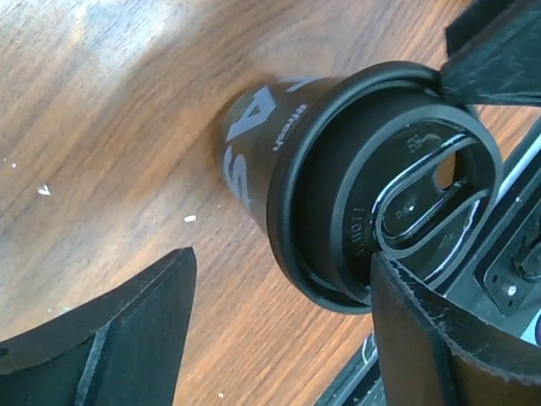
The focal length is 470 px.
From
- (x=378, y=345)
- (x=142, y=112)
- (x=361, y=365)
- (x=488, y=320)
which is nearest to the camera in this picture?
(x=378, y=345)

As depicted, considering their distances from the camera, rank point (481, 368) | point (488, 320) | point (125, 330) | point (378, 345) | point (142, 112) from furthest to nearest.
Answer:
point (488, 320) > point (142, 112) > point (378, 345) > point (125, 330) > point (481, 368)

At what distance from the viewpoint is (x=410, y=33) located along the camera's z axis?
0.855ft

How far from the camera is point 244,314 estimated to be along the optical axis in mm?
265

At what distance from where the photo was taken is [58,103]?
190 millimetres

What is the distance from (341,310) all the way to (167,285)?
0.07m

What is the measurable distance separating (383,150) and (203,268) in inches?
5.37

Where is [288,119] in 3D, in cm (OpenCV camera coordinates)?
(0.7, -2.9, 16.4)

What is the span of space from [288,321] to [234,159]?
0.13m

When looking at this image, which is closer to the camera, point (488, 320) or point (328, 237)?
point (328, 237)

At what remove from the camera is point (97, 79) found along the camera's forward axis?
19.4 cm

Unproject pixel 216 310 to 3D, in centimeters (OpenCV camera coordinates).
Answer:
(-2.8, 5.7, 25.6)

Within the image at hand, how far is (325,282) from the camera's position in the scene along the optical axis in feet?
0.49

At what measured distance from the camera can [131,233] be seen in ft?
0.72

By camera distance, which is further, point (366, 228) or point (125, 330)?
point (366, 228)

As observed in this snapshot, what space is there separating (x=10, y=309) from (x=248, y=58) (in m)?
0.15

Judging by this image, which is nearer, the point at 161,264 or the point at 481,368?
the point at 481,368

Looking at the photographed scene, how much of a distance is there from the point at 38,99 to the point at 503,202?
0.33m

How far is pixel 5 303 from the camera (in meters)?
0.20

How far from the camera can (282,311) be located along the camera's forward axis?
0.28 metres

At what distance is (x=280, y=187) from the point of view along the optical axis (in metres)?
0.14

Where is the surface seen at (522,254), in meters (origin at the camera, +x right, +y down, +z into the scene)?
(0.204, 0.042, 0.365)

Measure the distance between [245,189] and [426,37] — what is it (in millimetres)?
161
